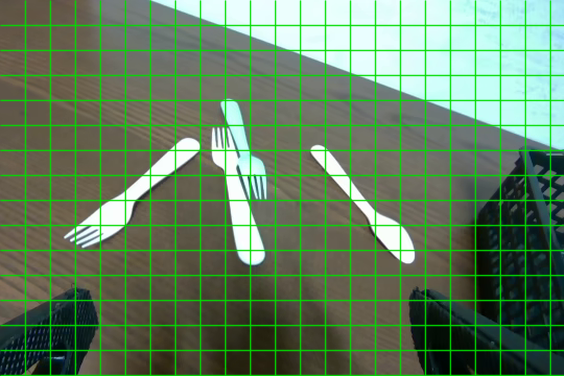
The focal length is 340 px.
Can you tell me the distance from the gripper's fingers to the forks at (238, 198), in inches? 8.5
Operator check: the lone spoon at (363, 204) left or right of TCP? right
